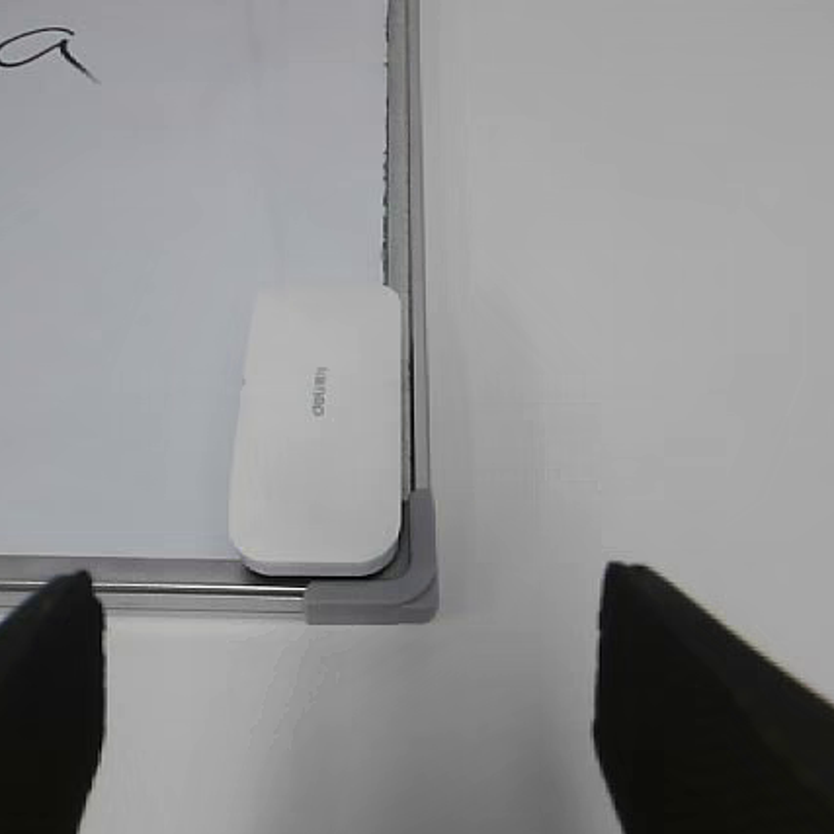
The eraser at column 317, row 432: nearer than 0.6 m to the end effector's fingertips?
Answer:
yes
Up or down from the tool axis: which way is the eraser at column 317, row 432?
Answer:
down
